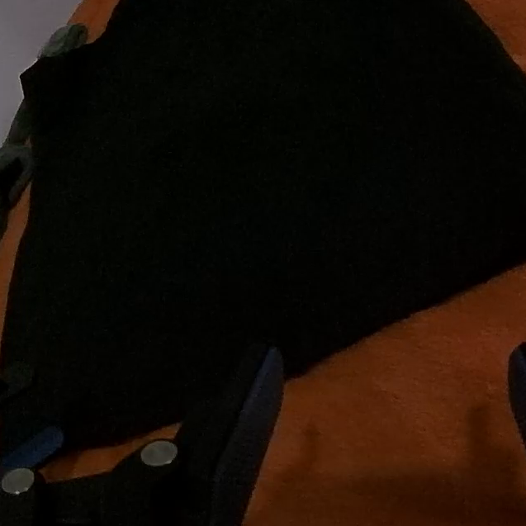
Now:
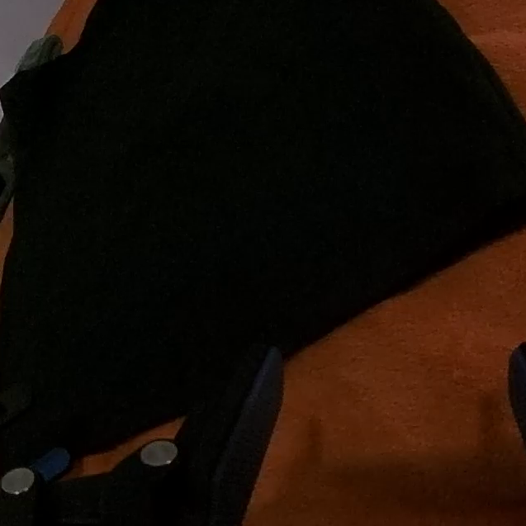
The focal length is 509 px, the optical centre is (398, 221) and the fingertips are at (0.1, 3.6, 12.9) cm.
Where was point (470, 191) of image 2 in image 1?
[513, 209]
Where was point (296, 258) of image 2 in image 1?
[332, 263]
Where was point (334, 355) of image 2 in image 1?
[365, 363]
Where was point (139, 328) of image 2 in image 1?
[161, 320]
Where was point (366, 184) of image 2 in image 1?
[407, 195]
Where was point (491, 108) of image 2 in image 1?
out of view
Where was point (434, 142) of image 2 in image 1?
[478, 158]
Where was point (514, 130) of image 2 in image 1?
out of view
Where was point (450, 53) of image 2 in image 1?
[494, 72]
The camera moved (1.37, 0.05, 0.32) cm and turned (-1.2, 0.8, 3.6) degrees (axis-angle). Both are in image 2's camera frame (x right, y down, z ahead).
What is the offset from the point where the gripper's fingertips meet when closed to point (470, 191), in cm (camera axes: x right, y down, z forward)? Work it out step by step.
In image 1: (513, 209)
Lens distortion: small
Corrected for the turn = (513, 209) rotated by (1.2, -0.8, -3.6) degrees = (504, 191)
Parallax in x = 504 − 470 = 34 px
Pixels from centre = 504 − 398 = 106 px
Depth = (focal length × move right − pixels from centre × move ahead) ÷ parallax = (509 × 1.37 − 106 × 0.32) ÷ 34 = (697.33 − 33.92) ÷ 34 = 663.41 ÷ 34 = 19.5 cm
Right of the camera = (x − centre x) × depth ÷ focal length = (470 − 398) × 19.5 ÷ 509 = 2.8 cm
Down from the camera = (y − centre y) × depth ÷ focal length = (191 − 221) × 19.5 ÷ 509 = -1.1 cm
From the fingertips = (right, down, depth) − fingertips = (2.8, -1.1, 19.5) − (0.1, 3.6, 12.9) = (2.7, -4.7, 6.6) cm
Between the fingers? no
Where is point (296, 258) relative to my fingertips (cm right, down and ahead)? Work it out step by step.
In image 1: (332, 263)
Lens distortion: small
Corrected for the turn = (332, 263) rotated by (1.2, -0.8, -3.6) degrees = (327, 257)
Parallax in x = 327 − 296 = 31 px
Pixels from centre = 327 − 398 = -71 px
Depth = (focal length × move right − pixels from centre × move ahead) ÷ parallax = (509 × 1.37 − (-71) × 0.32) ÷ 31 = (697.33 − (-22.72)) ÷ 31 = 720.05 ÷ 31 = 23.2 cm
Right of the camera = (x − centre x) × depth ÷ focal length = (296 − 398) × 23.2 ÷ 509 = -4.6 cm
Down from the camera = (y − centre y) × depth ÷ focal length = (258 − 221) × 23.2 ÷ 509 = 1.7 cm
From the fingertips = (right, down, depth) − fingertips = (-4.6, 1.7, 23.2) − (0.1, 3.6, 12.9) = (-4.7, -1.9, 10.3) cm
Between the fingers? no
